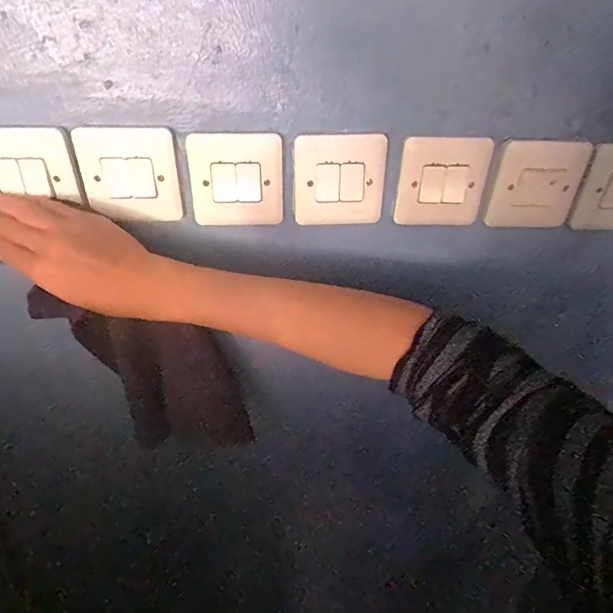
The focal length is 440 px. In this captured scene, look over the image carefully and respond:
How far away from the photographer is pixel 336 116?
373 mm

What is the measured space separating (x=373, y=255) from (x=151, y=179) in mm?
215

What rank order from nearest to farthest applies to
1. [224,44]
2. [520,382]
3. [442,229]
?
[520,382] < [224,44] < [442,229]

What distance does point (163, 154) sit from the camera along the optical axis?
0.370 metres

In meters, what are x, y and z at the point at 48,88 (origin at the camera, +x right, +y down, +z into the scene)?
(-0.202, -0.171, 0.348)

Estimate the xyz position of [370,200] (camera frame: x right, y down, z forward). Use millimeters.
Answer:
(58, -96, 401)

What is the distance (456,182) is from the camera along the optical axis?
39.8cm

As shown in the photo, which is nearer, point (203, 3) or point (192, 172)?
point (203, 3)

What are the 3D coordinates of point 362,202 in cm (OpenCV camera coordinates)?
(5.1, -9.3, 39.9)

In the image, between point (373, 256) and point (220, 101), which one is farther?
point (373, 256)

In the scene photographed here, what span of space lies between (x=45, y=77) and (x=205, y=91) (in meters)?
0.121

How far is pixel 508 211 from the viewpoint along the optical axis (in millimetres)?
421

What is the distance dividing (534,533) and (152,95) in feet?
1.402

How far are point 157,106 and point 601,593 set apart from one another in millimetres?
464

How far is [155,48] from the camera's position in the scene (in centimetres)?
33.9

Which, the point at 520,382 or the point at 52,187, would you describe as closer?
the point at 520,382

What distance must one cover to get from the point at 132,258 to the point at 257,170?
126mm

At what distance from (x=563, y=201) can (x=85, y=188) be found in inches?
16.98

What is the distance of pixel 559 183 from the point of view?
0.404 meters

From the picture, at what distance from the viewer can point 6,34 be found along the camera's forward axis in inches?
12.96

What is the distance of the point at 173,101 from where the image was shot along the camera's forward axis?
0.358m

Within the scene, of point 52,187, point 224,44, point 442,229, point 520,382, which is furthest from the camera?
point 442,229

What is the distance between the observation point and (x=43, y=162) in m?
0.367
